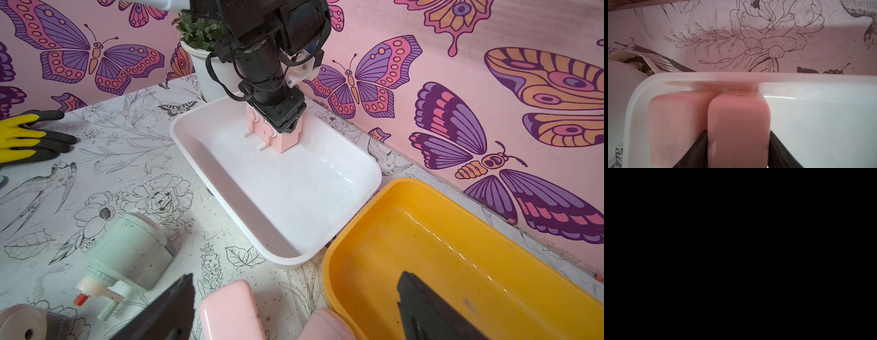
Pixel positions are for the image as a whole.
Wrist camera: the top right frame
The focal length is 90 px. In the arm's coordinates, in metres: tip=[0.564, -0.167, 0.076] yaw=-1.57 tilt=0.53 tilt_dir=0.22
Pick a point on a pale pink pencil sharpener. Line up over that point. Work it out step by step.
Pale pink pencil sharpener: at (739, 116)
Going straight down, the gripper lands at: (738, 135)
Gap right in the picture ≈ 0.004 m
Gap up in the picture ≈ 0.025 m
Picture right, in the arm's axes = (cos(yaw), sin(yaw)) = (cos(-1.57), sin(-1.57)) = (0.001, -1.000)
Picture up, in the arm's axes = (-sin(yaw), cos(yaw)) = (1.000, 0.001)
Move = gap right × picture right + gap up × picture up = 0.004 × (0.001, -1.000) + 0.025 × (1.000, 0.001) = (0.025, -0.004) m
Goal = tip + move = (0.564, -0.167) + (0.025, -0.004) = (0.589, -0.171) m
Distance to move = √(0.025² + (-0.004)²) = 0.025 m
Lined up before the move (within 0.02 m)? 0.025 ≥ 0.02, so no
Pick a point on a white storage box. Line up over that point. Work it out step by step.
White storage box: at (709, 77)
Going straight down, the gripper lands at: (738, 135)
Gap right in the picture ≈ -0.025 m
Gap up in the picture ≈ 0.054 m
Picture right, in the arm's axes = (cos(yaw), sin(yaw)) = (cos(-1.57), sin(-1.57)) = (0.001, -1.000)
Picture up, in the arm's axes = (-sin(yaw), cos(yaw)) = (1.000, 0.001)
Move = gap right × picture right + gap up × picture up = -0.025 × (0.001, -1.000) + 0.054 × (1.000, 0.001) = (0.054, 0.025) m
Goal = tip + move = (0.564, -0.167) + (0.054, 0.025) = (0.618, -0.142) m
Distance to move = √(0.054² + 0.025²) = 0.060 m
Lined up before the move (within 0.02 m)? 0.060 ≥ 0.02, so no
